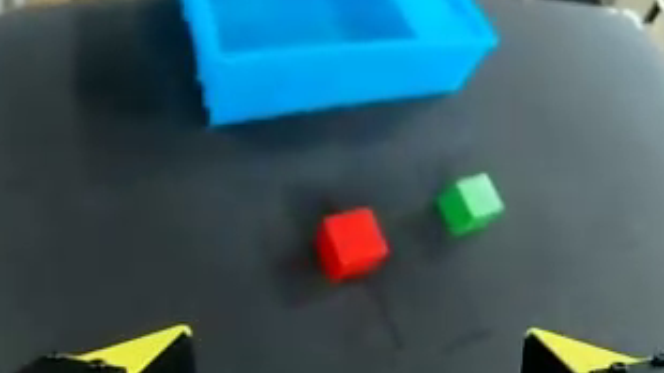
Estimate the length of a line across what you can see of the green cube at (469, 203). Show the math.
Actual size ~ 4.1 cm
Opposite edges: (443, 217), (495, 191)
Apparent size = sqrt((495 - 443)**2 + (217 - 191)**2) = 58 px
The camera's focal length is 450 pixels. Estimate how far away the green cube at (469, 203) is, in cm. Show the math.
Distance = focal length * actual size / apparent size = 450 * 4.1 / 58 = 31.8 cm
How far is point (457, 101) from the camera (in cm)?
39.4
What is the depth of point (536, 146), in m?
0.402
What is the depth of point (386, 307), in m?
0.274
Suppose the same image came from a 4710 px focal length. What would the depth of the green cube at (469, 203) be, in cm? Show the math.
Distance = focal length * actual size / apparent size = 4710 * 4.1 / 58 = 332.9 cm
